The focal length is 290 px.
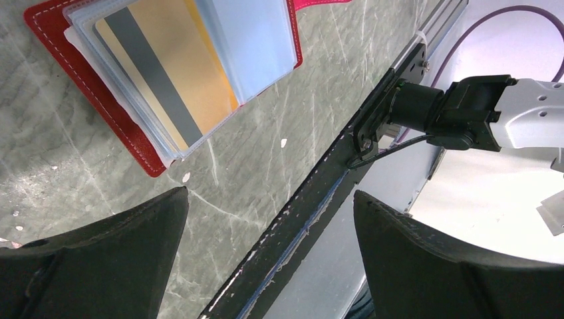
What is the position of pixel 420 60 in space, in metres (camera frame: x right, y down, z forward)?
(0.218, -0.158, 0.448)

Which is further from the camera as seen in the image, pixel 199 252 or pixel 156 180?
pixel 199 252

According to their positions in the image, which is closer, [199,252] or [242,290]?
[199,252]

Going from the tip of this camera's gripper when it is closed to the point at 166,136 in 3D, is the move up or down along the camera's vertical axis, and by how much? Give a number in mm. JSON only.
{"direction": "up", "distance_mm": 33}

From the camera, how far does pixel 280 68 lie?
229mm

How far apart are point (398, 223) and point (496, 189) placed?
1463mm

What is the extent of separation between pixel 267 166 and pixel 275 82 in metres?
0.09

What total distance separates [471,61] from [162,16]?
0.68 m

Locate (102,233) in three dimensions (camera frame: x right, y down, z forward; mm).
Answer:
(-54, 22, 85)

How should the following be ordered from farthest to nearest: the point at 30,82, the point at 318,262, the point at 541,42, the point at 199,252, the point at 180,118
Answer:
the point at 541,42
the point at 318,262
the point at 199,252
the point at 180,118
the point at 30,82

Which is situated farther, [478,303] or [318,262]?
[318,262]

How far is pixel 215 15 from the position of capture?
0.566ft

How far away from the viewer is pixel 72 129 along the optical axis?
0.494 feet

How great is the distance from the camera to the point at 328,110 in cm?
32.6

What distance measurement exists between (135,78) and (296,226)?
270mm

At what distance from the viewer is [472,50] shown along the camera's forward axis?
59.6cm

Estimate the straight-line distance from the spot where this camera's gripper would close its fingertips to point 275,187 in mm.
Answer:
155

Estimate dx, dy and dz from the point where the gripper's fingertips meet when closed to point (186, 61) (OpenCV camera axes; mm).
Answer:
(-50, -77, 21)

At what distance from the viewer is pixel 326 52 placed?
0.934 ft

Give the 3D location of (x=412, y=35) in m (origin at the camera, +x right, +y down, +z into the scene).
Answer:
(0.191, -0.183, 0.415)

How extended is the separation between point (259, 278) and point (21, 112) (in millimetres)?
289

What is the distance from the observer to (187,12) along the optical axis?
160 millimetres

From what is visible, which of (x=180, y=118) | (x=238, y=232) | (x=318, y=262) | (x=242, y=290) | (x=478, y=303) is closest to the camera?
(x=478, y=303)

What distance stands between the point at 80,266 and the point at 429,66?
0.57 metres

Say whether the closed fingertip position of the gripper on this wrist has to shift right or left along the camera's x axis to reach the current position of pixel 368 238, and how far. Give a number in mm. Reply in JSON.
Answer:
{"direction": "right", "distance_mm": 43}

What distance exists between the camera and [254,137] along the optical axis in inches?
9.99

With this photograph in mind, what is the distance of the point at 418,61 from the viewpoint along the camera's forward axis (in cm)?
44.4
